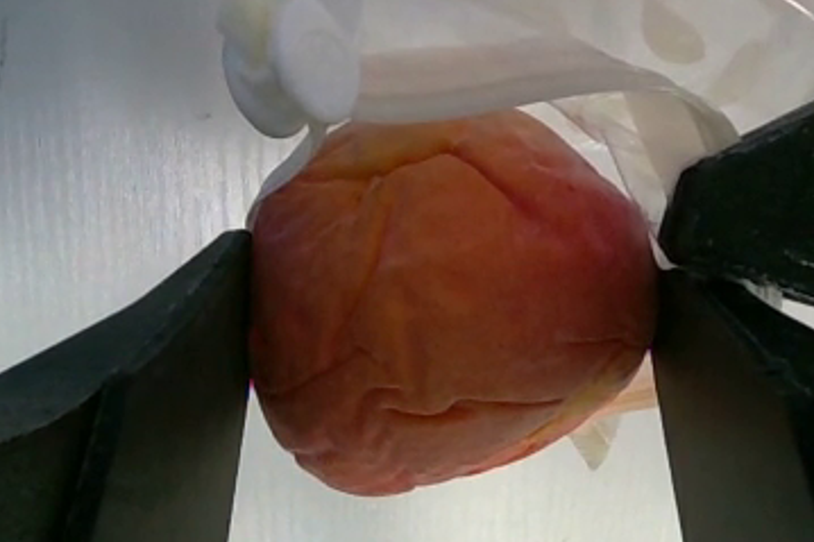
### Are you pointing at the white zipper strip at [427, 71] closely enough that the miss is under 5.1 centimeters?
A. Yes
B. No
A. Yes

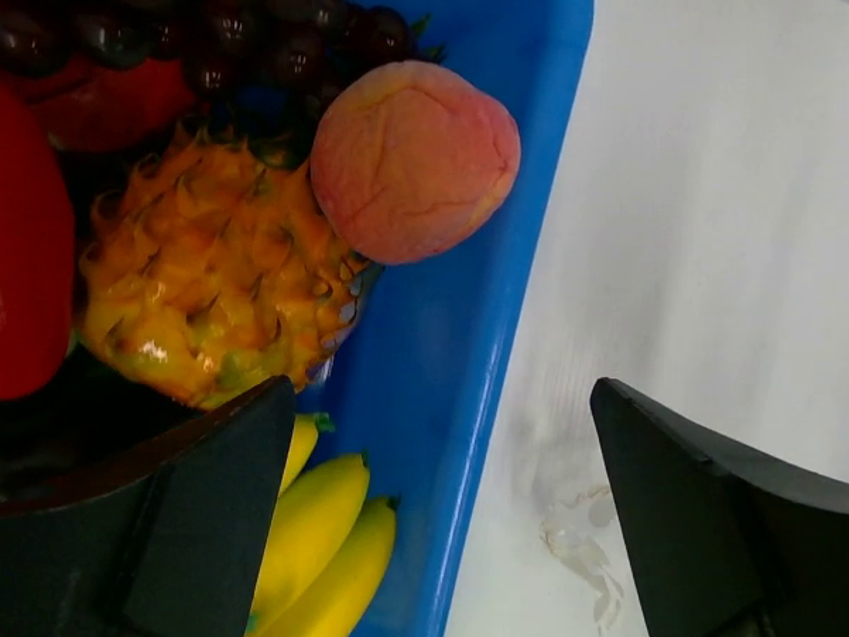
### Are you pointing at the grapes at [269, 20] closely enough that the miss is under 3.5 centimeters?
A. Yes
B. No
B. No

